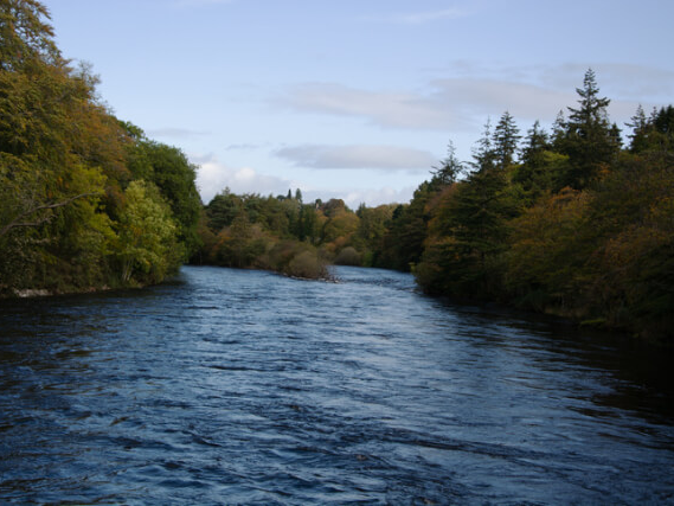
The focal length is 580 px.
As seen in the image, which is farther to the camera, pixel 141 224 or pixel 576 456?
pixel 141 224

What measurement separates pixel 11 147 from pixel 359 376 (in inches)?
822

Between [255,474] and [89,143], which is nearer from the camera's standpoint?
[255,474]

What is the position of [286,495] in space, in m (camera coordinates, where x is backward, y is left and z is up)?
(-6.87, 0.61, -2.90)

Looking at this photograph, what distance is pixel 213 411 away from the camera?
33.6ft

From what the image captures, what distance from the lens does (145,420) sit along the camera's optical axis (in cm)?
952

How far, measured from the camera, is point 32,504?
6.23 meters

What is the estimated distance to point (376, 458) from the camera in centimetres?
835

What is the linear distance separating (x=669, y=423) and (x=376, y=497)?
7.24 m

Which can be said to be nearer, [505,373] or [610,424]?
[610,424]

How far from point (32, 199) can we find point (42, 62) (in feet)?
25.9

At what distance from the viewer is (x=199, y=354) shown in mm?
15671

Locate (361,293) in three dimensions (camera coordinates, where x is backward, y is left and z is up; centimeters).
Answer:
(-4270, -183, -298)

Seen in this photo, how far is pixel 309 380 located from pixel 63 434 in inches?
229

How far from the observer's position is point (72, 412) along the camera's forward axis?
31.5ft

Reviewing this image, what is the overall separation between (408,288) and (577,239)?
24726 millimetres

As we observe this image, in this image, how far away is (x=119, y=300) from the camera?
93.4 ft

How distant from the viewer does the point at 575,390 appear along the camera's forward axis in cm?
1379

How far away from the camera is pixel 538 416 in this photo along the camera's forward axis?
11203 millimetres

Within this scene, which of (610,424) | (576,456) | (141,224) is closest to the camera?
(576,456)

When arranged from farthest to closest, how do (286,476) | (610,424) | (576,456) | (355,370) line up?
1. (355,370)
2. (610,424)
3. (576,456)
4. (286,476)

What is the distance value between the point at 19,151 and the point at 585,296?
28396mm

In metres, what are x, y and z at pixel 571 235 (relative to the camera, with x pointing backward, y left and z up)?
(-29.85, -12.04, 0.91)
